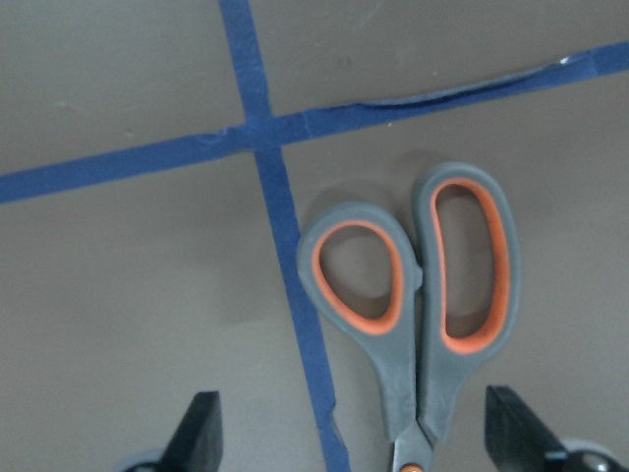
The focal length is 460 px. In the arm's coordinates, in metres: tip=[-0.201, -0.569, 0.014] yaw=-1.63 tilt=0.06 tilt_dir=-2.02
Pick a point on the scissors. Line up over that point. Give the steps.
Scissors: at (423, 378)
Going straight down, the gripper lands at: (345, 381)
Offset right in the image ≈ 0.028 m
Offset up in the image ≈ 0.005 m
Image right, in the arm's axes = (cos(yaw), sin(yaw)) = (cos(-1.63), sin(-1.63)) = (-0.059, -0.998)
Image up, in the arm's axes = (-sin(yaw), cos(yaw)) = (0.998, -0.059)
Move = offset right × image right + offset up × image up = 0.028 × (-0.059, -0.998) + 0.005 × (0.998, -0.059) = (0.003, -0.028) m
Target = tip + move = (-0.201, -0.569) + (0.003, -0.028) = (-0.198, -0.597) m
Length of the move = √(0.003² + (-0.028)²) = 0.028 m
Lined up to begin with (within 0.02 m)? 0.028 ≥ 0.02, so no
